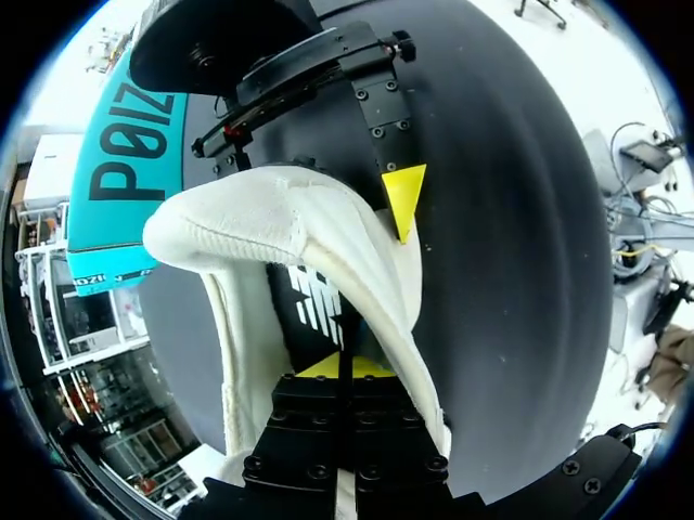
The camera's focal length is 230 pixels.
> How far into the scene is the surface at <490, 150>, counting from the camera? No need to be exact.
Roughly 109 mm from the viewpoint.
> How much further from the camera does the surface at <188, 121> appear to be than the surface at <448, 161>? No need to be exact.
About 96 mm.
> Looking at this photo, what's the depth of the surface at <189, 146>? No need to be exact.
Roughly 214 mm.
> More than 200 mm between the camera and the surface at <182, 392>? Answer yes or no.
yes
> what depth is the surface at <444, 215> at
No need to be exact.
Roughly 126 mm from the viewpoint.
